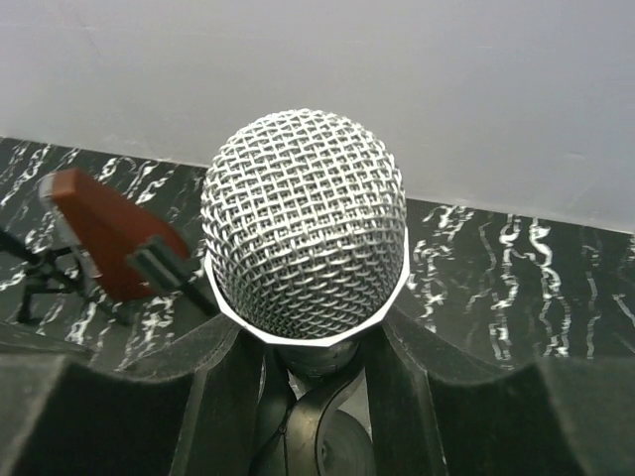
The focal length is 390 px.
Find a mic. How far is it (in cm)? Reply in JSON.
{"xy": [306, 224], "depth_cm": 8.1}
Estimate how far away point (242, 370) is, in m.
0.090
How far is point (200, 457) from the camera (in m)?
0.066
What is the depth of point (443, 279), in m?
0.516
